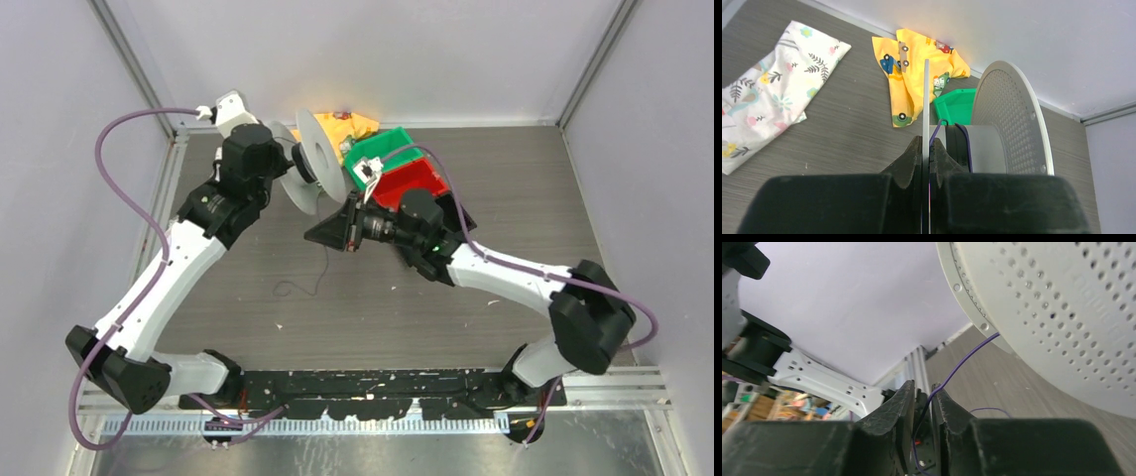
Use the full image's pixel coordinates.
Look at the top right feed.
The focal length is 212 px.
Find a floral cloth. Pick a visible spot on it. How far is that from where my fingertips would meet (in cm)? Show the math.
Where the fingertips would meet: at (925, 143), depth ≈ 14.9 cm
Floral cloth: at (766, 102), depth ≈ 39.0 cm
Ahead = object depth − fingertip depth = 39.0 − 14.9 = 24.1 cm
Right of the fingertips ≈ -30.2 cm
Down from the fingertips ≈ -4.7 cm
Straight-line distance = √(ahead² + right² + down²) = √(24.1² + (-30.2)² + (-4.7)²) = 38.9 cm
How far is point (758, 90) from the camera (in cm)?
39.1
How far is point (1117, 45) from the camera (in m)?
0.513
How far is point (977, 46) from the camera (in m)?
0.592
